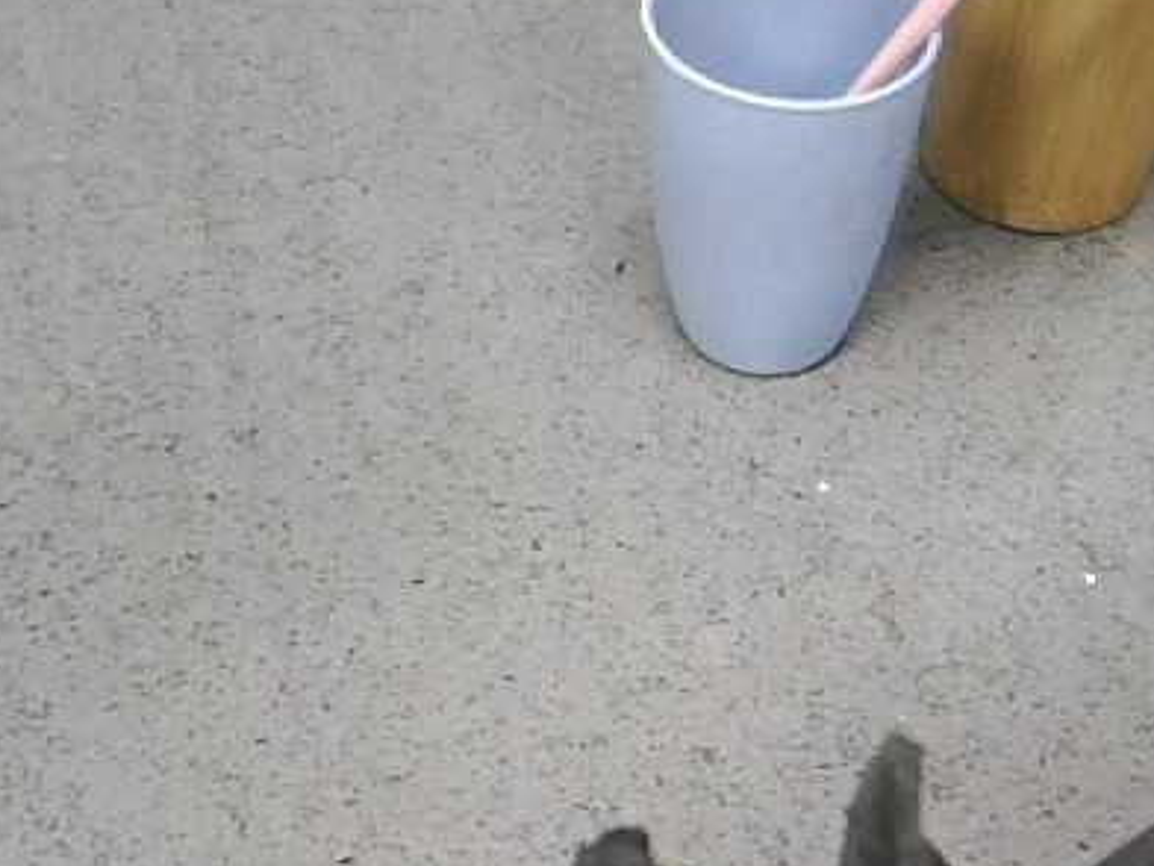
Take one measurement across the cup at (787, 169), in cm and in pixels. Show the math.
True span ≈ 7.0 cm
Edge pixels: (652, 169), (911, 169)
Apparent span = 911 - 652 = 259 px
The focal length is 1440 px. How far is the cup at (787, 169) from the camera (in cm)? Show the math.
Depth = focal length × true span / apparent span = 1440 × 7.0 / 259 = 38.9 cm
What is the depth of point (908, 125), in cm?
37.9
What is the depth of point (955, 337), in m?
0.46
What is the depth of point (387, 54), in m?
0.53
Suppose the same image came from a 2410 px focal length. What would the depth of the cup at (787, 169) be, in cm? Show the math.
Depth = focal length × true span / apparent span = 2410 × 7.0 / 259 = 65.1 cm
